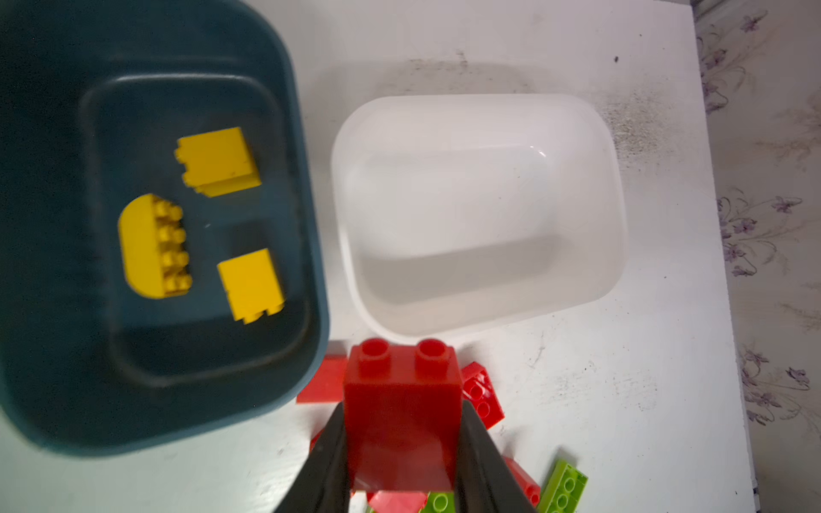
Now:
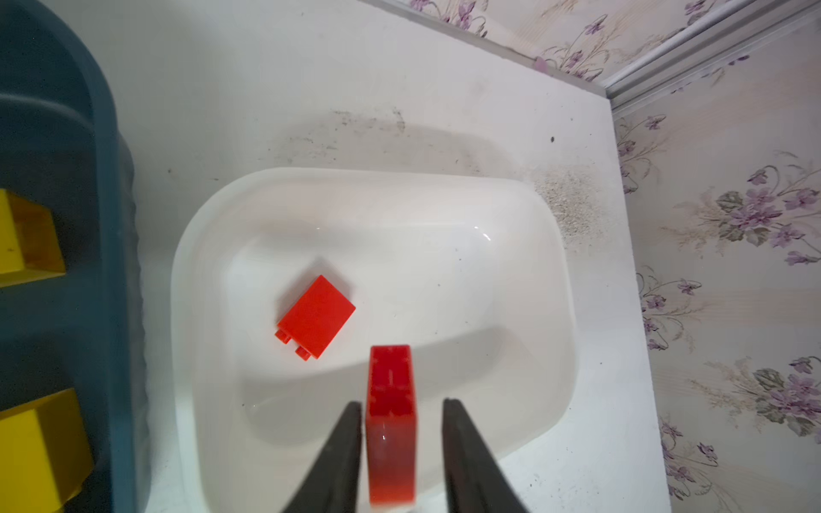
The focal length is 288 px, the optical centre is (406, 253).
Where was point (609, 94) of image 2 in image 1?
[694, 1]
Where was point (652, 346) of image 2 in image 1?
[737, 273]
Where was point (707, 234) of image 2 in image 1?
[812, 142]
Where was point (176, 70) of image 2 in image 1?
[304, 44]
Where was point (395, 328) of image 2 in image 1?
[463, 230]
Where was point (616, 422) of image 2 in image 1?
[680, 333]
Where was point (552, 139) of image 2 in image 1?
[616, 59]
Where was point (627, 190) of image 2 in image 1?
[714, 107]
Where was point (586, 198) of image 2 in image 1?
[655, 116]
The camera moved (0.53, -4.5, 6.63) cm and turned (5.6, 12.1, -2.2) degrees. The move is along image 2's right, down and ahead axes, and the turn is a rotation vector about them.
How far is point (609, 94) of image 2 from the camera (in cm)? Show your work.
Same point in image 1: (694, 1)
Lens distortion: small, but non-square pixels can throw off triangulation
Estimated depth ~ 44.8 cm
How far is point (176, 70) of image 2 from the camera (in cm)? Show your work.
Same point in image 1: (304, 44)
Lens distortion: small, but non-square pixels can throw off triangulation
Estimated depth ~ 17.3 cm
